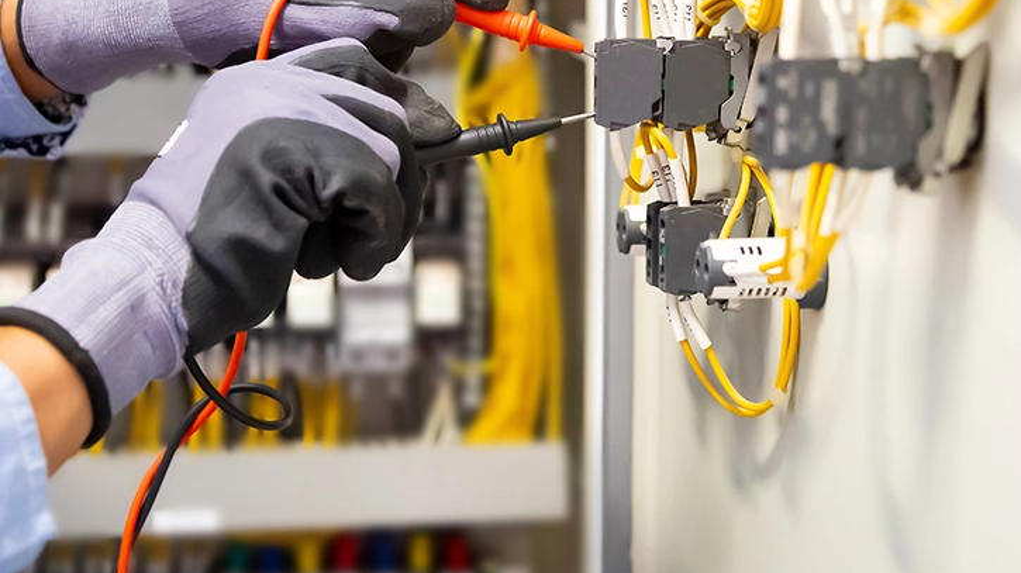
How far into the scene is the gray terminal block seen at (x=672, y=82), counting from the camera?
705 mm
